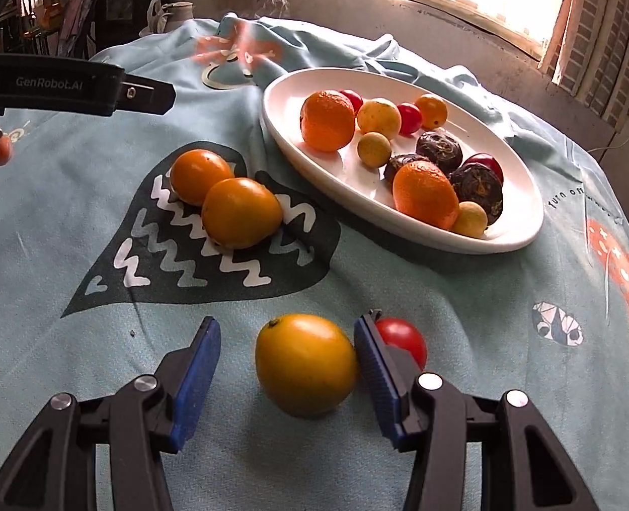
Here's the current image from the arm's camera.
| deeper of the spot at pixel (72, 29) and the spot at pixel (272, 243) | The spot at pixel (72, 29) |
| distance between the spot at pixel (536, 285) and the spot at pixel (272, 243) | 190 mm |
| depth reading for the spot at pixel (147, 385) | 71 mm |
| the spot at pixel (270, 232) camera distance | 160 mm |
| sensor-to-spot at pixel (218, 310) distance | 141 mm |
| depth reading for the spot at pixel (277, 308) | 149 mm |
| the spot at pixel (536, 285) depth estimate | 185 mm |
